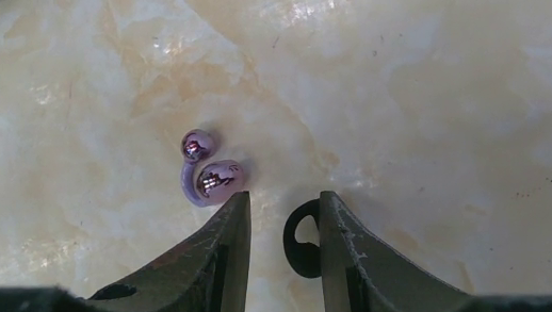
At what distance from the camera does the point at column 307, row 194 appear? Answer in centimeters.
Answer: 17.0 centimeters
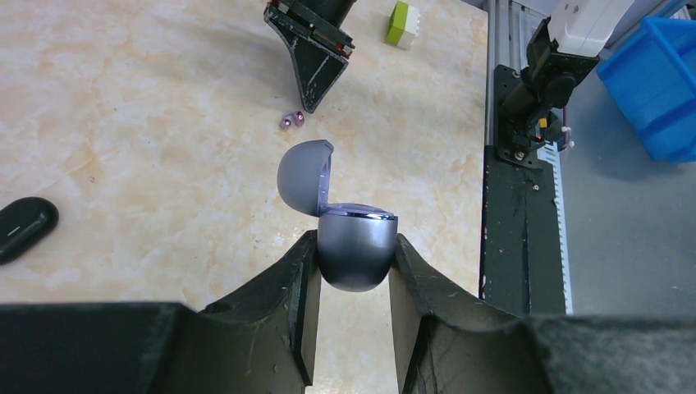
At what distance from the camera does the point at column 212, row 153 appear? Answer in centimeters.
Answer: 40.0 centimeters
